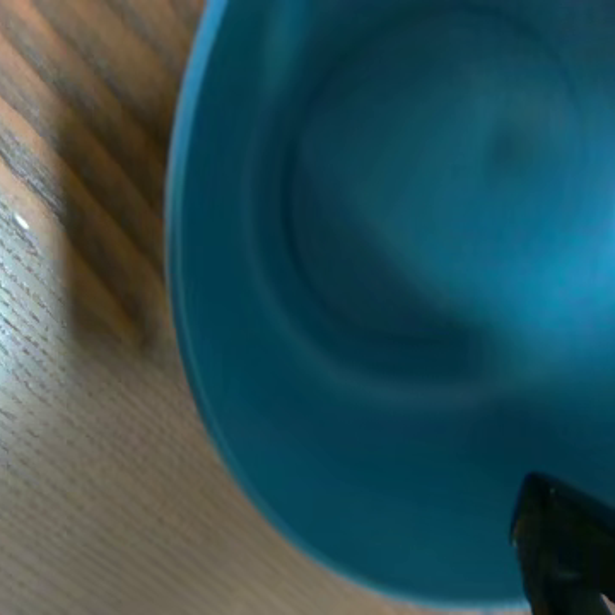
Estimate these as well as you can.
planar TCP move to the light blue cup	Right by 71 millimeters / up by 25 millimeters.
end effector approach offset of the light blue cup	88 millimeters.
